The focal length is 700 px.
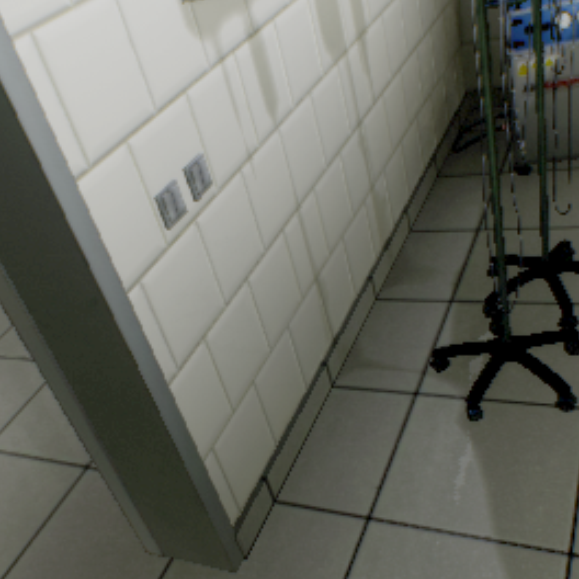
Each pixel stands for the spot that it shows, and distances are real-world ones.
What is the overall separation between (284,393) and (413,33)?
1.80m

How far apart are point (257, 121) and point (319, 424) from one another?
3.09ft

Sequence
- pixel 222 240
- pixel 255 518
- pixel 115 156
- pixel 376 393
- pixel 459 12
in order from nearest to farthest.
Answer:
pixel 115 156
pixel 222 240
pixel 255 518
pixel 376 393
pixel 459 12

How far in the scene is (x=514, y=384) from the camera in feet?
7.07

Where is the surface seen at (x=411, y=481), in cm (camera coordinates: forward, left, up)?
(193, -34, -54)

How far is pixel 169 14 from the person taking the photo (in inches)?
61.0

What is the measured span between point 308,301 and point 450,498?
2.40 feet

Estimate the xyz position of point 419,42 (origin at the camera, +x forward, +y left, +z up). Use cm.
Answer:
(319, -56, 105)

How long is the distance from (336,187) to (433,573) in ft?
4.16

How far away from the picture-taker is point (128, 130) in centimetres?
142

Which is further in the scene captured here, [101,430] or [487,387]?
[487,387]

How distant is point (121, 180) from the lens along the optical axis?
141cm

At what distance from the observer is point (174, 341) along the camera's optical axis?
1566mm

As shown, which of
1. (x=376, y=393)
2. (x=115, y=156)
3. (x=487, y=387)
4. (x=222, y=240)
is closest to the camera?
(x=115, y=156)

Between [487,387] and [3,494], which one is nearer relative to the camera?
[487,387]

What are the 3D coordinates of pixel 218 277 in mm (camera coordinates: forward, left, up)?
(1731, 178, 23)

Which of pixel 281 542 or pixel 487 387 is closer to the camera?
pixel 281 542

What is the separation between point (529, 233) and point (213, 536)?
5.90 ft

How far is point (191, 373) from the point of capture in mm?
1630

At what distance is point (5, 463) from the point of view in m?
2.42

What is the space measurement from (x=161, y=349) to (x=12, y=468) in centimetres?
122

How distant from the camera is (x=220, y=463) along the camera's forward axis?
175 centimetres

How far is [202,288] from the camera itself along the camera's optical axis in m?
1.67
